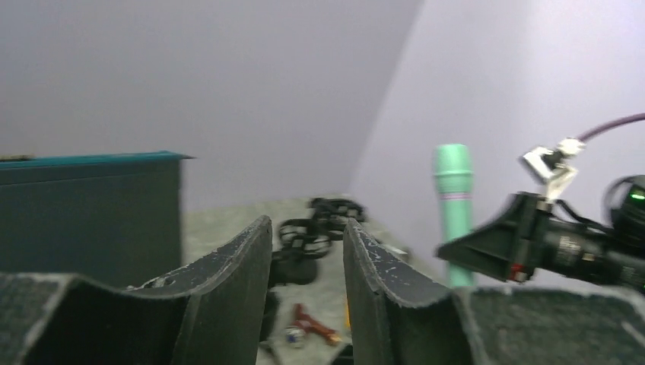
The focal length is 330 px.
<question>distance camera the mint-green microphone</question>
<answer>0.394 m</answer>
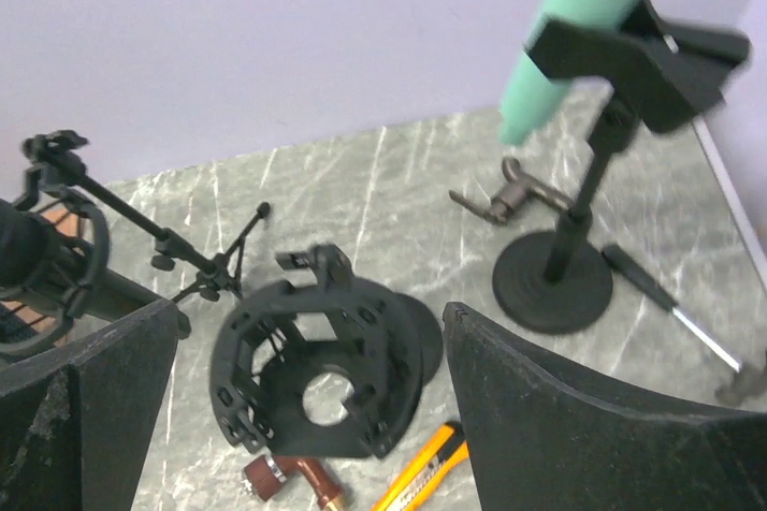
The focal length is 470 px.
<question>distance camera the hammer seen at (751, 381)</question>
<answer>0.385 m</answer>
